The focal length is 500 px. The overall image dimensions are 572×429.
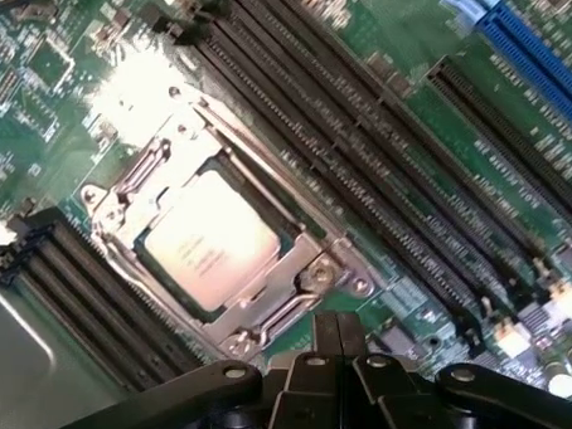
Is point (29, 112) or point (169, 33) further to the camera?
point (29, 112)

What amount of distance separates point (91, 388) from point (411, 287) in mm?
144

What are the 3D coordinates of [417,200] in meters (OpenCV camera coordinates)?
(0.042, -0.005, 0.158)

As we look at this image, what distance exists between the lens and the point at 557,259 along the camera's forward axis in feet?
0.506

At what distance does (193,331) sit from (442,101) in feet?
0.407

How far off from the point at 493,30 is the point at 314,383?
0.342 feet

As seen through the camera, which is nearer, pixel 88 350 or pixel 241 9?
pixel 241 9

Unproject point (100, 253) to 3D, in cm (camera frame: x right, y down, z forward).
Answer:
(-7.5, 1.6, 20.3)

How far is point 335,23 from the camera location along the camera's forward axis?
155 millimetres

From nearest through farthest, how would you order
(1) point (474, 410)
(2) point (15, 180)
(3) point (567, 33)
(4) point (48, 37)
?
(1) point (474, 410), (3) point (567, 33), (4) point (48, 37), (2) point (15, 180)

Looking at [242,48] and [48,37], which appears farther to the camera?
[48,37]

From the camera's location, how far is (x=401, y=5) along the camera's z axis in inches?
5.84

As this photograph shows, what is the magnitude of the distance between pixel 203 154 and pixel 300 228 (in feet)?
0.138

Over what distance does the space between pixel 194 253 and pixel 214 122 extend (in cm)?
4.8

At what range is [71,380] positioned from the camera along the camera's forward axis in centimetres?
21.2

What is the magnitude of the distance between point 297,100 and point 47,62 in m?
0.100

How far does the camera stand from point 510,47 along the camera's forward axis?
13.4cm

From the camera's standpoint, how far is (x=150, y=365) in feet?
0.676

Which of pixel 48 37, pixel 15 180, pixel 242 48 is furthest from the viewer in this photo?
pixel 15 180

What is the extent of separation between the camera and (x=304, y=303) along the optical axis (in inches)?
6.96

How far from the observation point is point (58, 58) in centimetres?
18.5

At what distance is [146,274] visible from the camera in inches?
7.56

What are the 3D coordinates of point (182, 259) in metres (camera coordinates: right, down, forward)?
(-0.038, 0.017, 0.183)
